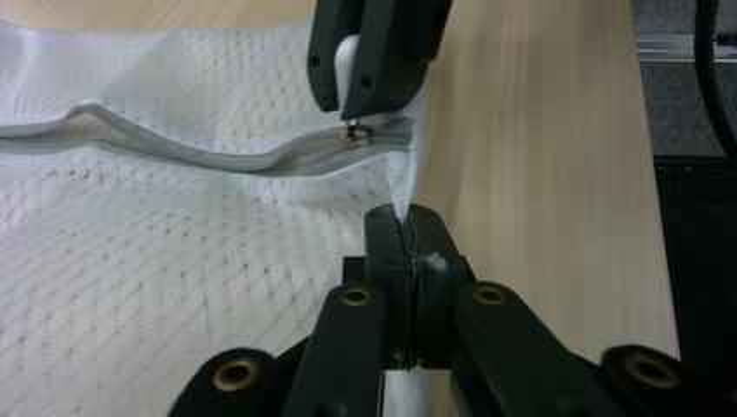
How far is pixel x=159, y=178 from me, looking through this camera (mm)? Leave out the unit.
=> 154
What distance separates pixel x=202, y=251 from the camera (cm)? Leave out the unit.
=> 13.1
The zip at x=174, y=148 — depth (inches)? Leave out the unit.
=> 6.2
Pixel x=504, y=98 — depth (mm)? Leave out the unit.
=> 146
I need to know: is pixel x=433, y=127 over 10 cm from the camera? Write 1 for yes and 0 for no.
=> 1
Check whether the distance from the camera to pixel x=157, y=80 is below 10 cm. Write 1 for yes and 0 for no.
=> 0
